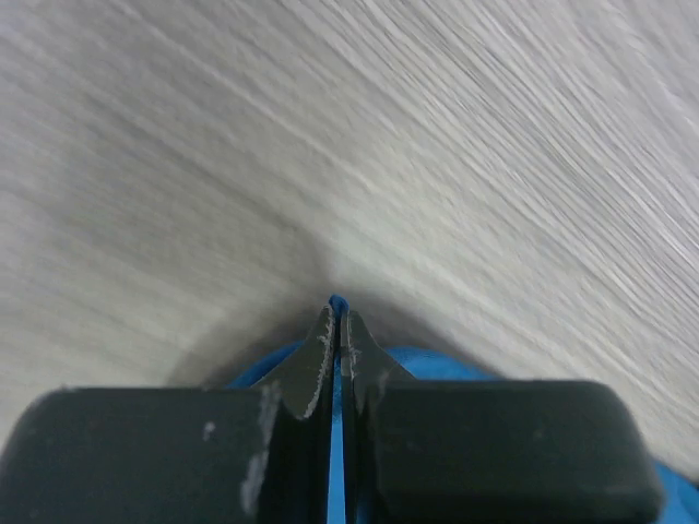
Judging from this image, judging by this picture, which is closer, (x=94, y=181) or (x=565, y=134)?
(x=94, y=181)

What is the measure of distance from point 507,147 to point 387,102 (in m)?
0.052

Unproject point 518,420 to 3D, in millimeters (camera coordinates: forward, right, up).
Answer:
(32, 13, -12)

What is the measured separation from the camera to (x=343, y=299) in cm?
17.0

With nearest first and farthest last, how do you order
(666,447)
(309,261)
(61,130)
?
(61,130) → (309,261) → (666,447)

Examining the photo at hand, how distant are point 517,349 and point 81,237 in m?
0.187

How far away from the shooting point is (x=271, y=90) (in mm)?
134

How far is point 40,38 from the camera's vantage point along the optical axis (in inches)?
4.49

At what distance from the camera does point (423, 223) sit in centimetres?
16.6

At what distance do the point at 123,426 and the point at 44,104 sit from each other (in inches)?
4.96

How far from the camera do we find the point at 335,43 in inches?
5.25

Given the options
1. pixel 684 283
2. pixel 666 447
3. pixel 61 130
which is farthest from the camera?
pixel 666 447

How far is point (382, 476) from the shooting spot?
0.032 metres

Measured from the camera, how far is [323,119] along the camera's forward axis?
0.142 m

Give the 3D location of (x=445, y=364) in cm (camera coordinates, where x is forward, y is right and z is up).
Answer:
(19.0, 4.2, -4.4)

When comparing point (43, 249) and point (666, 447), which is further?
point (666, 447)

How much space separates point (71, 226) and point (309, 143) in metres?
0.080

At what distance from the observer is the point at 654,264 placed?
0.209 metres

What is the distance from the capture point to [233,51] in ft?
0.417

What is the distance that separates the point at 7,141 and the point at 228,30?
7.1 cm

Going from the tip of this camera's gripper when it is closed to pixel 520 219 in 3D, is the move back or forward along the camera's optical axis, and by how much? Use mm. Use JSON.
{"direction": "forward", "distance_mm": 28}

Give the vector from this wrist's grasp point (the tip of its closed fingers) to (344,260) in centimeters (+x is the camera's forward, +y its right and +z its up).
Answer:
(1.4, 0.1, 2.0)

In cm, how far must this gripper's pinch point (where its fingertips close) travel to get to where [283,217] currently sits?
4.0

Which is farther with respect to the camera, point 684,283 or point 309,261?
point 684,283

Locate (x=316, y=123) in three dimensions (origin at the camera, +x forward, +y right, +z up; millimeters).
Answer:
(141, -11, 46)

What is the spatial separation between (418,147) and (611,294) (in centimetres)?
13.0

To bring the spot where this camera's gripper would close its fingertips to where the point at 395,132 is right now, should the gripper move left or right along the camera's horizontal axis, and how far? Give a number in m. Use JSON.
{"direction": "right", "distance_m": 0.019}
